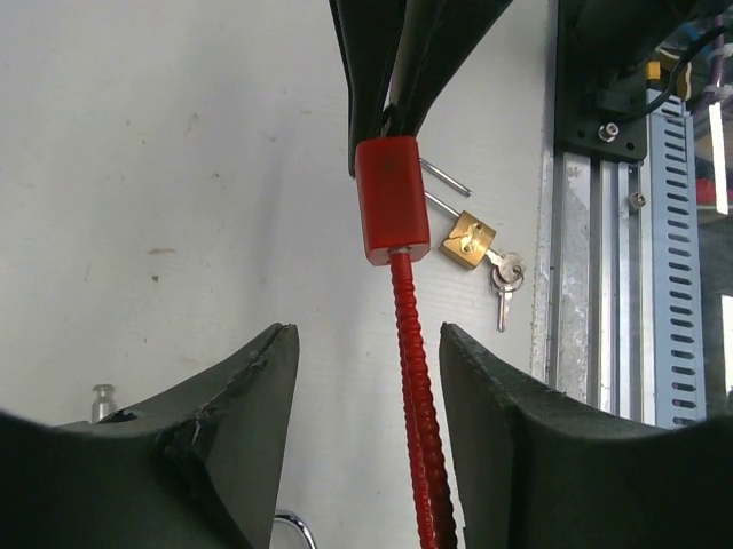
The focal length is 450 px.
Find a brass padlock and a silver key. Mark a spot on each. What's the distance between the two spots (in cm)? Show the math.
Brass padlock: at (466, 245), depth ~ 28.2 cm
Silver key: at (505, 288), depth ~ 28.5 cm
Gap across the image ~ 3.7 cm
Depth gap = 28.5 - 28.2 = 0.3 cm
Total distance = sqrt(gap across the image**2 + depth gap**2) = sqrt(3.7**2 + 0.3**2) = 3.7 cm
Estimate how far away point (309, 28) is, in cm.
31.1
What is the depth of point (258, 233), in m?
0.272
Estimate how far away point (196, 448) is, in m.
0.068
